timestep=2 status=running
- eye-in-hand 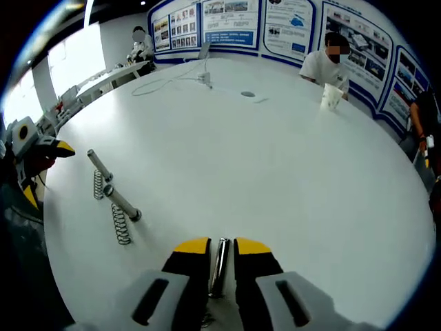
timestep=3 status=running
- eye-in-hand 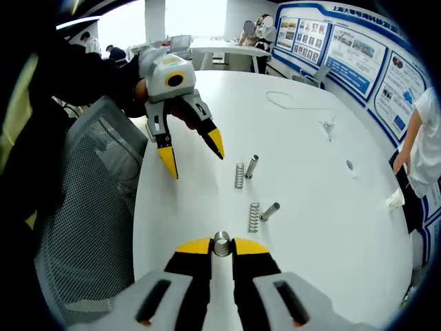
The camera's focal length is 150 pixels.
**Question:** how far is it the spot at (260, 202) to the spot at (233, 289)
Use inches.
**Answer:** Around 6.5 in.

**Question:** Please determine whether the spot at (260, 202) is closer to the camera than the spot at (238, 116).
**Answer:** Yes.

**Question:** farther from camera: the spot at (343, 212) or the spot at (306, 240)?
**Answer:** The spot at (343, 212).

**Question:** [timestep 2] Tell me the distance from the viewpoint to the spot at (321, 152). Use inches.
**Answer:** Around 8.6 in.

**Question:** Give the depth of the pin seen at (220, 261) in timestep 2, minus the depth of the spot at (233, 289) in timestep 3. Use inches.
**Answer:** -2.3 in.

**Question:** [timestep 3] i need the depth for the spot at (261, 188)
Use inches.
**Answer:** Around 10.9 in.

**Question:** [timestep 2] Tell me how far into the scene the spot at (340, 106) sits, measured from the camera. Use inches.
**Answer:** Around 16.2 in.

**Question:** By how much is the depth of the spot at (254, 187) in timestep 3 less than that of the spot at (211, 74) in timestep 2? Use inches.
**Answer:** 8.8 in.

